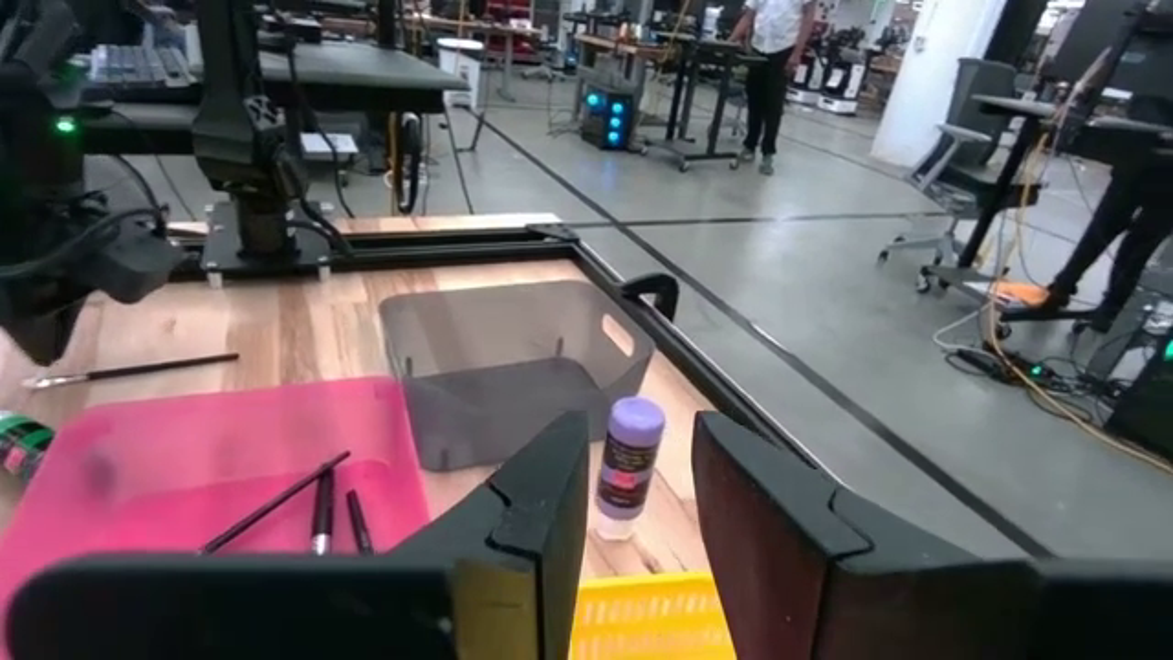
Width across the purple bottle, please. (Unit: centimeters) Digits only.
3.1
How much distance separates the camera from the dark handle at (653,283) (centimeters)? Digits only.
69.7
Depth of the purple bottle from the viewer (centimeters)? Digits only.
35.7
